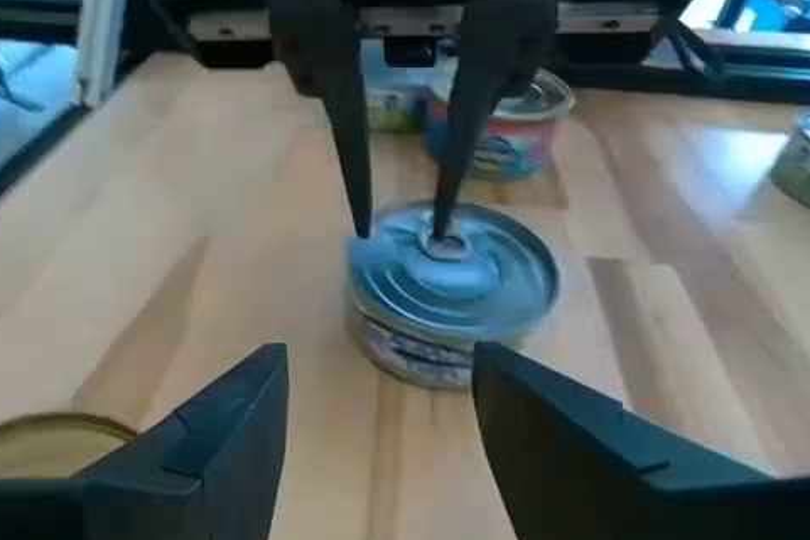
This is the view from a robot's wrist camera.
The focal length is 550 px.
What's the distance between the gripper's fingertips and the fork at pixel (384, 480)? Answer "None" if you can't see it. None
